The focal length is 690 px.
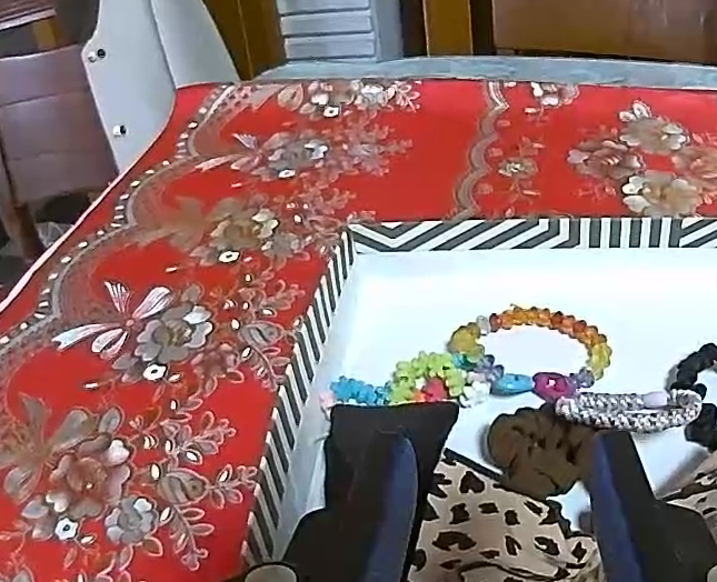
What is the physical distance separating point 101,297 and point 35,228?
0.867 m

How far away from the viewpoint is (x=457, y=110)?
552mm

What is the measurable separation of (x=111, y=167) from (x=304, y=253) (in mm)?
744

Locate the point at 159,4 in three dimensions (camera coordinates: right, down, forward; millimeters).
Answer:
(-299, -396, 887)

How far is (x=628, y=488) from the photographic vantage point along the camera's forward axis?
0.095 meters

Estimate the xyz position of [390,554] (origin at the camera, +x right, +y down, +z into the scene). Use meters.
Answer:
(0.003, 0.038, 0.094)

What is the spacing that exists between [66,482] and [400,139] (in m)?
0.355

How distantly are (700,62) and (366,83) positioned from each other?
600 mm

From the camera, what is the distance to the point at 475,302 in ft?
1.171

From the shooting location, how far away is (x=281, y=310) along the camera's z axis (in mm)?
388

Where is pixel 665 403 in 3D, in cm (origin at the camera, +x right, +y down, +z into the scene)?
(13.3, 5.1, 27.6)

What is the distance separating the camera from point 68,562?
10.86 inches

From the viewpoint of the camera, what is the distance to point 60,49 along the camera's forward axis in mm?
966

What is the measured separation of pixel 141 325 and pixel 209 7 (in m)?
0.904

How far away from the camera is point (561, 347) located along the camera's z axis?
12.69 inches

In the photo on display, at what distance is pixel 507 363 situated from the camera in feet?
1.053

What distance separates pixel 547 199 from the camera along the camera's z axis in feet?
1.415

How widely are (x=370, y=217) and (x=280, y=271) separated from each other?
0.240 feet

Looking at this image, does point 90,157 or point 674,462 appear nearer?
point 674,462

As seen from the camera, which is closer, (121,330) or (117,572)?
(117,572)

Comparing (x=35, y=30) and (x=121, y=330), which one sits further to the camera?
(x=35, y=30)

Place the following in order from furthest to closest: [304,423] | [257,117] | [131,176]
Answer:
[257,117] > [131,176] > [304,423]

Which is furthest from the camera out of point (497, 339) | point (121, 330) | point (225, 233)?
point (225, 233)
